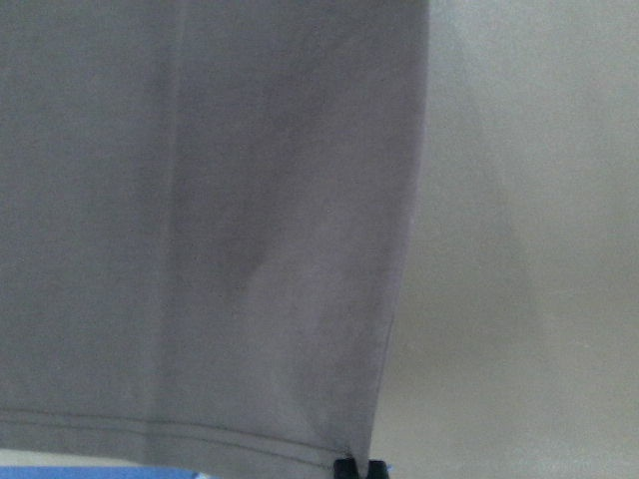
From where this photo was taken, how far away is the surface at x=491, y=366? Along the camera's viewing axis, the surface at x=491, y=366 is 21.0 cm out.
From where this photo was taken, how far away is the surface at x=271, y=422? Along the camera's viewing axis, the surface at x=271, y=422 is 20.0 cm out.
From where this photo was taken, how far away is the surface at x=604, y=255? Along the camera's viewing axis, the surface at x=604, y=255 is 20.4 cm out.
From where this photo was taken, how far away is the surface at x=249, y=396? Along the camera's viewing axis, the surface at x=249, y=396 is 20.7 cm out.
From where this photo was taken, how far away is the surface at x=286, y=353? Along the camera's viewing axis, the surface at x=286, y=353 is 20.3 cm out.
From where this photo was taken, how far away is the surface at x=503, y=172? Along the camera's viewing axis, the surface at x=503, y=172 is 21.0 cm out.
